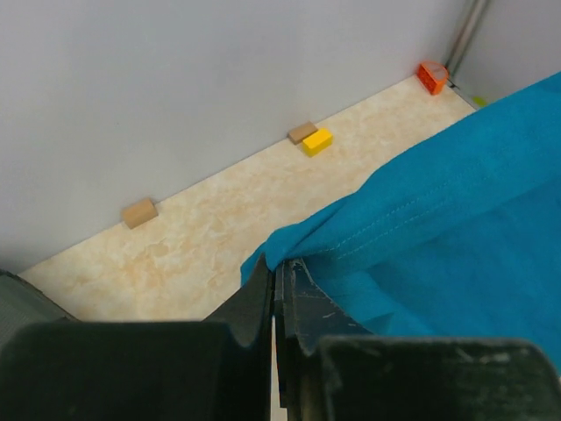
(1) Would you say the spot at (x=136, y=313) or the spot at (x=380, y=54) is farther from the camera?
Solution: the spot at (x=380, y=54)
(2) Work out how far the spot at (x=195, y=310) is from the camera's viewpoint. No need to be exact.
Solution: 0.55 meters
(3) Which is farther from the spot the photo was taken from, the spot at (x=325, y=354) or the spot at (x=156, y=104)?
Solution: the spot at (x=156, y=104)
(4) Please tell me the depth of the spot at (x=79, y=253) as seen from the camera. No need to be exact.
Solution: 0.60 meters
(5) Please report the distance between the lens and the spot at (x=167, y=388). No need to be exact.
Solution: 0.03 meters
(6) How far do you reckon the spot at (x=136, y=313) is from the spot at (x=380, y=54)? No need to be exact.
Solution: 0.59 meters
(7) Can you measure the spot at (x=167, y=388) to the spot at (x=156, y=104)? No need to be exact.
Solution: 0.50 meters
